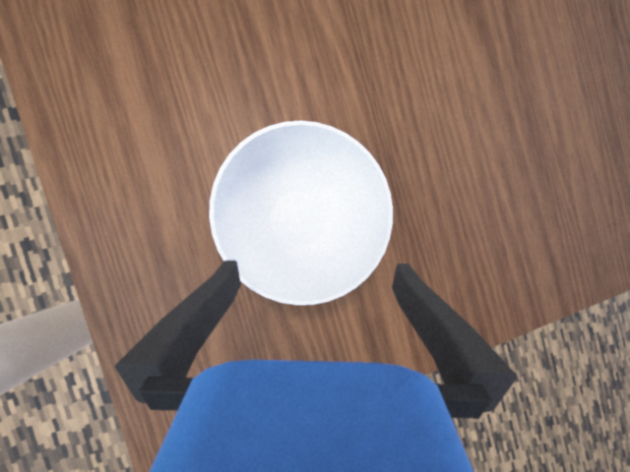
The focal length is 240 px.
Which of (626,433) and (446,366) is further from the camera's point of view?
(626,433)

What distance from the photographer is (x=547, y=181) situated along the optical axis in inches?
13.95

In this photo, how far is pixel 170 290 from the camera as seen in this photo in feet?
0.886

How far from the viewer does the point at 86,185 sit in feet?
0.843

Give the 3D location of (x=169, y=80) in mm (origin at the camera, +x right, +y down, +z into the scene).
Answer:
(-167, -180, 271)

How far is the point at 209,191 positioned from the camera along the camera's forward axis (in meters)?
0.277

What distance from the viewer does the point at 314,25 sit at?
0.299 meters

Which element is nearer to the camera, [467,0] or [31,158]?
[467,0]

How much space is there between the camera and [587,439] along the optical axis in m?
1.201

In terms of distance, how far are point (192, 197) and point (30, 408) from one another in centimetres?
119.7

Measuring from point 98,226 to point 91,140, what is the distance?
0.312 feet

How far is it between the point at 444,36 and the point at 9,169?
4.359ft

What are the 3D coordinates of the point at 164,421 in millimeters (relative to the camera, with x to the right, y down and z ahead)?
(-171, 211, 268)

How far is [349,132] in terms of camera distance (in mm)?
305

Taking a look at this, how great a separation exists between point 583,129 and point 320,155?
0.429m

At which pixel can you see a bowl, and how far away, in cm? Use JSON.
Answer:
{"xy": [301, 212], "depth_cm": 29.0}

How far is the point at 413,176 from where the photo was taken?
0.319m

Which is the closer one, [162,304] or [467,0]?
[162,304]
